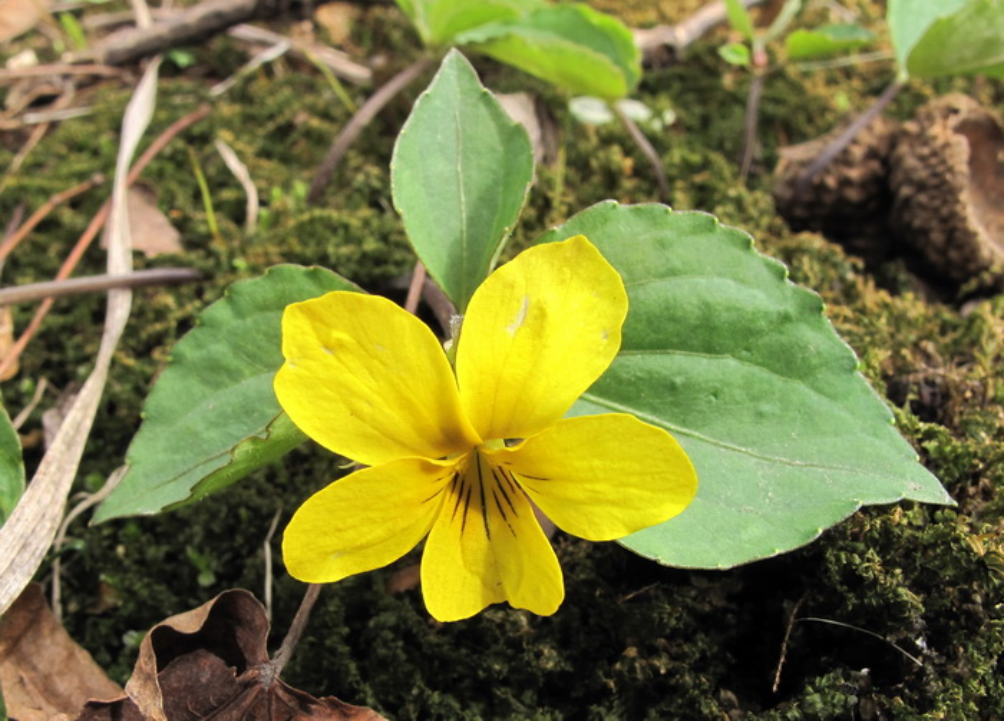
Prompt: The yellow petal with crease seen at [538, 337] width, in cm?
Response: 0.8 centimeters

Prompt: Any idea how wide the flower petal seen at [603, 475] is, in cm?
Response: 0.6 centimeters

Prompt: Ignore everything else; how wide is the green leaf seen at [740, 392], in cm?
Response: 2.3 centimeters

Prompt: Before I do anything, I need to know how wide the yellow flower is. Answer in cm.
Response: 2.0 centimeters

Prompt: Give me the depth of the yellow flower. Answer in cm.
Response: 6.8 centimeters

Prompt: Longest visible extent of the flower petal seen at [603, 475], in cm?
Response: 1.0 centimeters

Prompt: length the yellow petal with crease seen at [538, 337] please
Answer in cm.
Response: 1.1 centimeters

